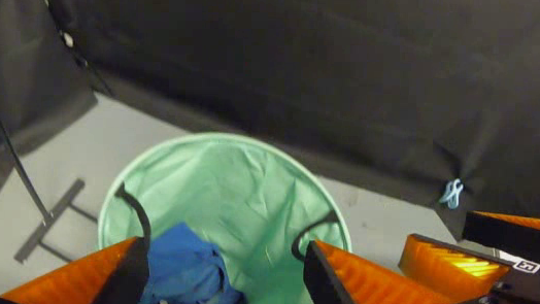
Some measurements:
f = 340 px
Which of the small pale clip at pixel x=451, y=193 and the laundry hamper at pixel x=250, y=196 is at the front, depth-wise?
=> laundry hamper
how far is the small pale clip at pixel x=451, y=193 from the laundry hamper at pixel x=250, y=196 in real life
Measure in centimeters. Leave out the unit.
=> 45.1
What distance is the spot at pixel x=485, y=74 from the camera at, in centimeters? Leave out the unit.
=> 36.7
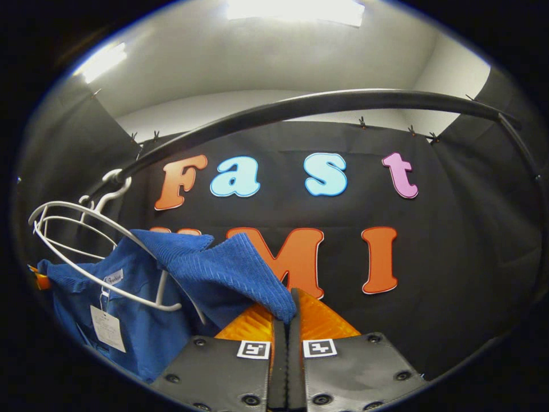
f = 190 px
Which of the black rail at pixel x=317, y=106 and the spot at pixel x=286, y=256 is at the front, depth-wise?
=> black rail at pixel x=317, y=106
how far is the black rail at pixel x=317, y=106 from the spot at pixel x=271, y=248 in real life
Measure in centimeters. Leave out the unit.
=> 58.0
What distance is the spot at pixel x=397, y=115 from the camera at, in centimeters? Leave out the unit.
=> 125.1
